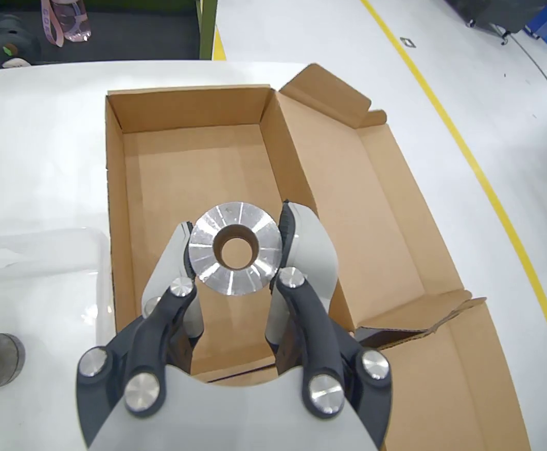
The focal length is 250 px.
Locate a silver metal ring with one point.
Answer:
(235, 248)

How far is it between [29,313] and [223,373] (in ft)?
0.722

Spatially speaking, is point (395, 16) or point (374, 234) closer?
point (374, 234)

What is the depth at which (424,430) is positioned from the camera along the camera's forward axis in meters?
0.250

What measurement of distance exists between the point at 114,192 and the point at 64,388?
0.205 meters

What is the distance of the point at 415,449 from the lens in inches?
9.15

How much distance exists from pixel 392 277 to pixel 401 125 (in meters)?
1.442

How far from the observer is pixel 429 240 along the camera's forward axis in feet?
1.352

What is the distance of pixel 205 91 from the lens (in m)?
0.302

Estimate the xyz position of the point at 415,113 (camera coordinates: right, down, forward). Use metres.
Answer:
(0.874, -0.688, 1.567)

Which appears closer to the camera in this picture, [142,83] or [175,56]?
[142,83]

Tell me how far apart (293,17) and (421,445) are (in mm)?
2126

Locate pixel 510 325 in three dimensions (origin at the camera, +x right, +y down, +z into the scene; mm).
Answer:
(1159, 488, 1227)

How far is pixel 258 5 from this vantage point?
1.572 m

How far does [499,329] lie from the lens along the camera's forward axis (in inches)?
46.95

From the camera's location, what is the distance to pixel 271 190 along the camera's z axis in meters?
0.350

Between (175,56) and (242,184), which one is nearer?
(242,184)

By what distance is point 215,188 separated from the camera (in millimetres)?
328
